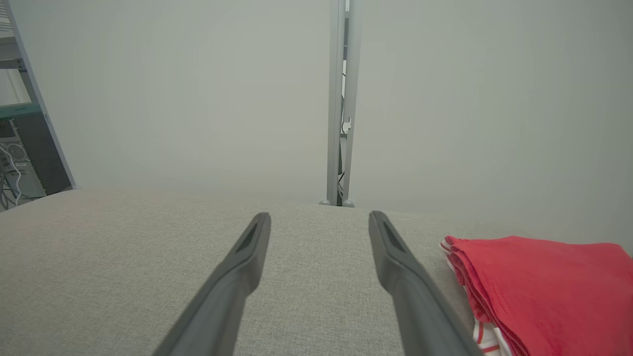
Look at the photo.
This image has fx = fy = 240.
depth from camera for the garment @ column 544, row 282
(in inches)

9.0 inches

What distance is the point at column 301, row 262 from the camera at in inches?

12.6 inches

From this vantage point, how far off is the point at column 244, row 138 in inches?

30.3 inches

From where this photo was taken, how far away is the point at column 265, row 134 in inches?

29.9 inches

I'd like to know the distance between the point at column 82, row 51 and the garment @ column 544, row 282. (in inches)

46.6 inches

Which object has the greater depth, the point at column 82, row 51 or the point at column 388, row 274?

The point at column 82, row 51

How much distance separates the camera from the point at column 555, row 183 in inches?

26.4 inches

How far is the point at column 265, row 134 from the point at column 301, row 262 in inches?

20.5 inches

